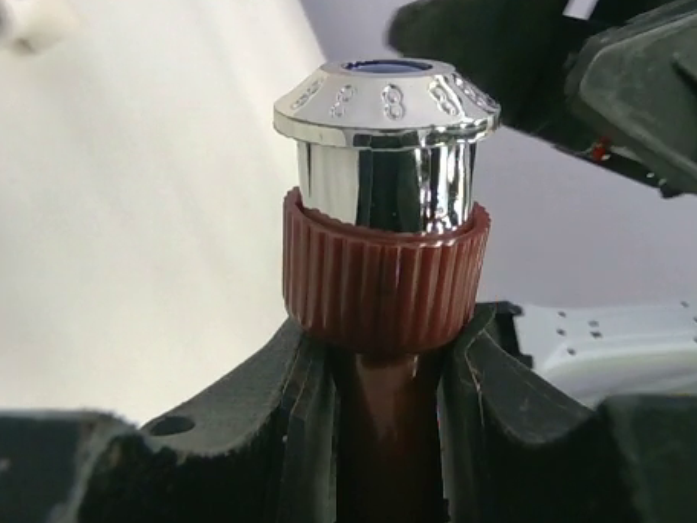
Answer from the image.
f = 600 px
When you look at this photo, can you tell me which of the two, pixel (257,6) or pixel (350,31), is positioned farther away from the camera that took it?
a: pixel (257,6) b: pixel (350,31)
b
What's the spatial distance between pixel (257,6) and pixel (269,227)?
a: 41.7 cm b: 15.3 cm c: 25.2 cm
c
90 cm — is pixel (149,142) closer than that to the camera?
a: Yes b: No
a
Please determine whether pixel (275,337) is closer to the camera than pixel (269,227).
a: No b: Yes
b
